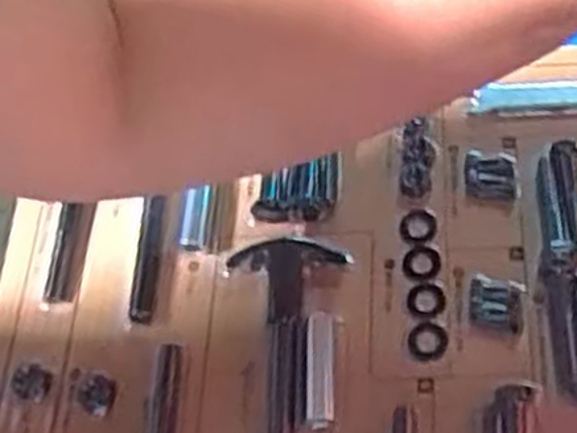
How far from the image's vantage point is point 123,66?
39.1 cm

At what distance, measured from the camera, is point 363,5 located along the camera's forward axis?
0.36 m

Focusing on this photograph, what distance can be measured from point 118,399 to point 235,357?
0.198 feet

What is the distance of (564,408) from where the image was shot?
445 mm

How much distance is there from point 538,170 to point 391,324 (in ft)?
0.37

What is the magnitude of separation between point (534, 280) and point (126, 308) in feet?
0.68

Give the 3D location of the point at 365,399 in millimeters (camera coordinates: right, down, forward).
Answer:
(37, 86, 467)

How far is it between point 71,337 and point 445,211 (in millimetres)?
200

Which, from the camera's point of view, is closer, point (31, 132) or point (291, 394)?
point (31, 132)

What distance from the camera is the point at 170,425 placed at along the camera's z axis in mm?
483

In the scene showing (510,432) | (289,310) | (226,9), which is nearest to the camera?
(226,9)

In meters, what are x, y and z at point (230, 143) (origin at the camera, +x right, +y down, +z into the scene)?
(-0.023, -0.030, 0.400)

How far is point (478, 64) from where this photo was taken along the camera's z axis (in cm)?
38.5

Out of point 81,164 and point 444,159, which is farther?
point 444,159

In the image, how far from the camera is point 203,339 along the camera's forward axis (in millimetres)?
498

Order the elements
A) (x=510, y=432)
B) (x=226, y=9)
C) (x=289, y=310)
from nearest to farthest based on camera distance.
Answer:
1. (x=226, y=9)
2. (x=510, y=432)
3. (x=289, y=310)

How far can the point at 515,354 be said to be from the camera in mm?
462

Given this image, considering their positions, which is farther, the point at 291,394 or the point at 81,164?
the point at 291,394

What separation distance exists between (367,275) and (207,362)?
0.292ft

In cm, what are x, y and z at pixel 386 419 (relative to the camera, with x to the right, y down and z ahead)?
(4.6, 9.5, 46.1)

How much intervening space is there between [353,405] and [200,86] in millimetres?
174

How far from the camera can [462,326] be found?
47.4 cm

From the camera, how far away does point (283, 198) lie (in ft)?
1.70
